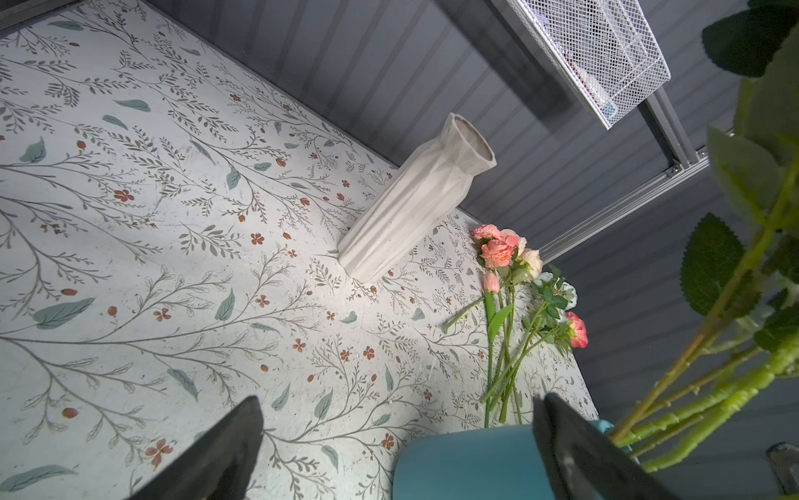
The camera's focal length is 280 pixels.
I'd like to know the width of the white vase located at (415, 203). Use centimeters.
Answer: 7.5 centimeters
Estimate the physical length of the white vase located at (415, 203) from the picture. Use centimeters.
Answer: 24.5 centimeters
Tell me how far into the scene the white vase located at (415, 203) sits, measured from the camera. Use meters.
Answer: 0.320 meters
